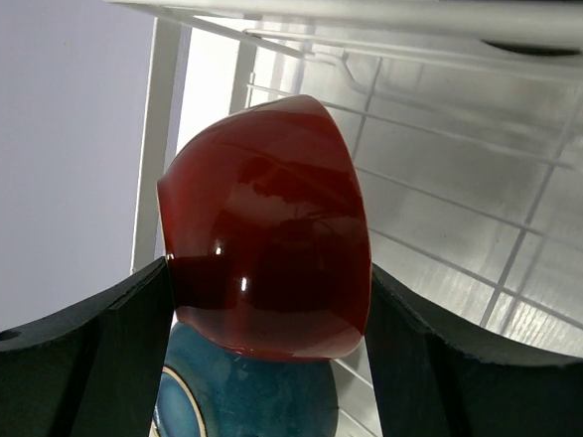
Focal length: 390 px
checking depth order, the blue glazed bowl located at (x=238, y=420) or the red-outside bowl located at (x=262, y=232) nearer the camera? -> the red-outside bowl
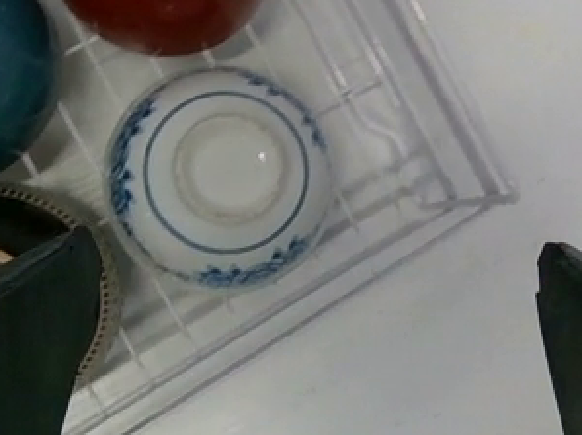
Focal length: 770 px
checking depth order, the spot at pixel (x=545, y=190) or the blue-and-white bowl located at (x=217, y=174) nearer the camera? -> the blue-and-white bowl located at (x=217, y=174)
